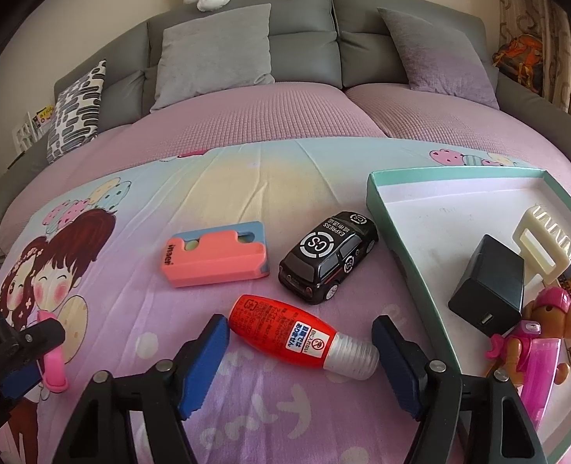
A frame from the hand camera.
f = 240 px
From where the picture was taken, pixel [147, 293] is about 14.5 cm away.
The depth of the black charger at [489, 286] is 8.6 cm.
For the car at [328, 255] versus the red bottle at [293, 329], closer to the camera is the red bottle.
Comparing the block at [211, 259] with pixel [265, 137], the object at greater depth is pixel [265, 137].
In this image, the depth of pixel [275, 197] is roughly 20.1 cm.
Of pixel [437, 71] and pixel [437, 303], the one farther from the camera is pixel [437, 71].
As far as I can tell, pixel [338, 327] is 11.9 cm from the camera.
